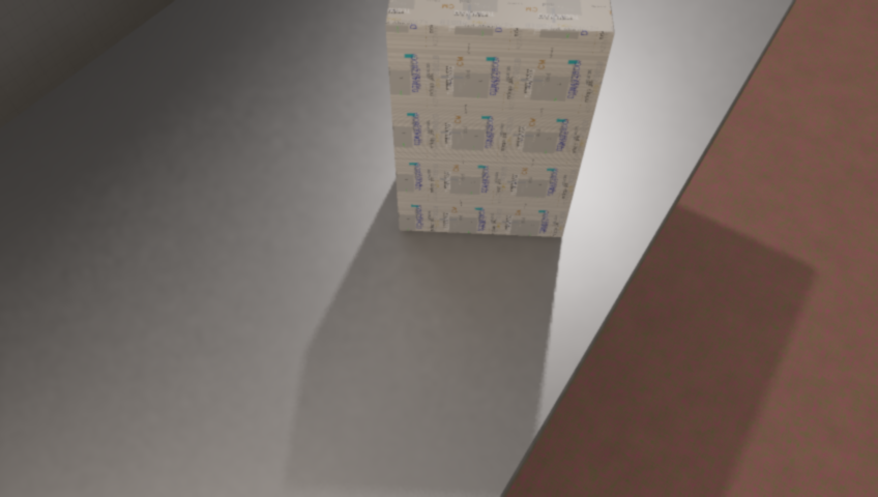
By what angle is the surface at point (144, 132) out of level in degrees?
0 deg
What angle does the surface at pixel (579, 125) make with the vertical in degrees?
0 deg
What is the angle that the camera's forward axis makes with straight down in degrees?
34 deg
